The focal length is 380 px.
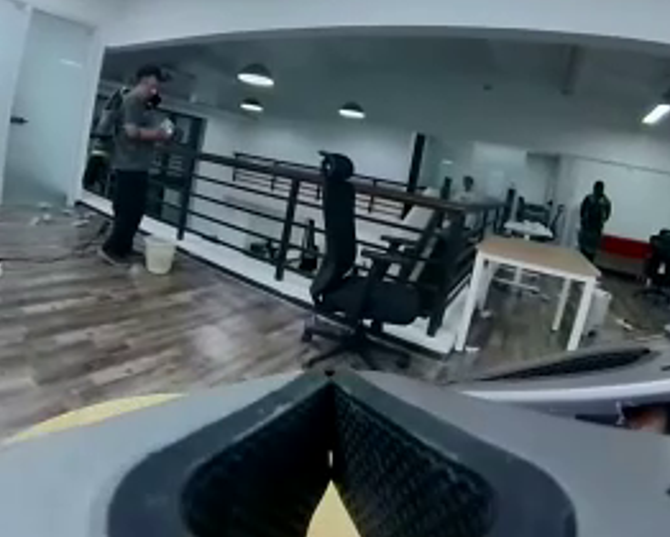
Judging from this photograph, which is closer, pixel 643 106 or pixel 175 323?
pixel 175 323

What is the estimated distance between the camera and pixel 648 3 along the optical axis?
1.592 m

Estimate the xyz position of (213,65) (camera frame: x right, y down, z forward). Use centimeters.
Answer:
(-191.0, -309.9, 526.6)

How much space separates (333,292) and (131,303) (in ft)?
4.508

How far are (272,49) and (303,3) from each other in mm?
2684

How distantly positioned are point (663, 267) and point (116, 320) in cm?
687.8

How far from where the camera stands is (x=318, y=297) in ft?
6.842

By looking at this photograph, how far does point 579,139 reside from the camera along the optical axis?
4.985 meters

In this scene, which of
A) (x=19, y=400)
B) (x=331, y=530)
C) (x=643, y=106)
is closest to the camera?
(x=331, y=530)

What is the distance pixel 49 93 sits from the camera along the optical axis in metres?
3.715

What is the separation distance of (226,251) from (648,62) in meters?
5.963

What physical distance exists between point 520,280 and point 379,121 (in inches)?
113.39

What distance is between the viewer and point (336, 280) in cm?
206.7

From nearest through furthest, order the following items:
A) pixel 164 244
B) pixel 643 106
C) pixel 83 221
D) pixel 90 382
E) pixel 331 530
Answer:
pixel 331 530, pixel 90 382, pixel 164 244, pixel 83 221, pixel 643 106

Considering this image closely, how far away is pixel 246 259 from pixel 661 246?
5.823 meters

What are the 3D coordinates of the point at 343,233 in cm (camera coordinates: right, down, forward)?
(5.0, -18.8, 213.5)

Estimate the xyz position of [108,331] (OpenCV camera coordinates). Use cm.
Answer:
(-124.7, 39.0, 201.1)

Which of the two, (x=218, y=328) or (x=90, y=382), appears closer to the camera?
(x=90, y=382)

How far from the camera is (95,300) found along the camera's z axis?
228.7 cm

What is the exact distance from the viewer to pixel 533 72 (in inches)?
180.49

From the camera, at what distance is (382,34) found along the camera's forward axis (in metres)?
2.553

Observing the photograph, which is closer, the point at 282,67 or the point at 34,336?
the point at 34,336

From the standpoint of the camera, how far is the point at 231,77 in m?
5.224
